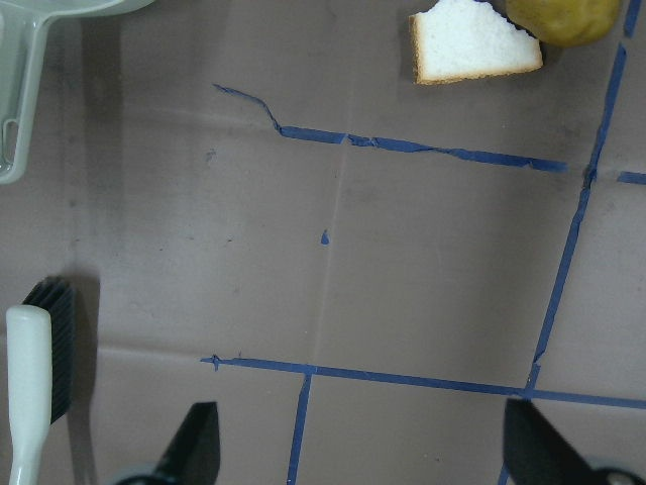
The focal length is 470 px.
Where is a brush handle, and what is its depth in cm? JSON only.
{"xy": [27, 322], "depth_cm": 41.2}
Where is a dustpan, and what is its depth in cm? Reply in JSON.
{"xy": [25, 19], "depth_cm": 35.2}
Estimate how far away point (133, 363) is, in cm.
49.0
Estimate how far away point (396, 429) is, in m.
0.513
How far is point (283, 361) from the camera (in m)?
0.491
